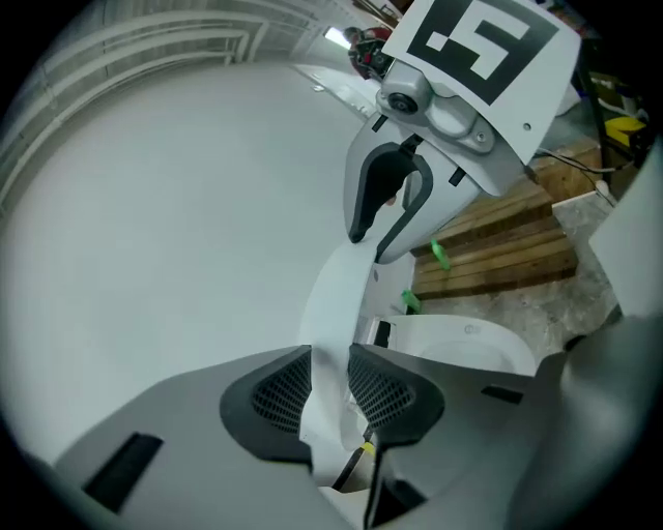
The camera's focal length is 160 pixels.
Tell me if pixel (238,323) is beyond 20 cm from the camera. yes
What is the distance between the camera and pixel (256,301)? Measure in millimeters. Close to 524 mm.
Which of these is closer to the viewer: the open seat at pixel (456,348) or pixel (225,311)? The closer one is the open seat at pixel (456,348).
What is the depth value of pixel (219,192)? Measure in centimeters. It's roughly 52.1 cm from the lens.
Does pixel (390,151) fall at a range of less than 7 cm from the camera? no
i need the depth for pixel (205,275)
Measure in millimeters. Around 448 mm.
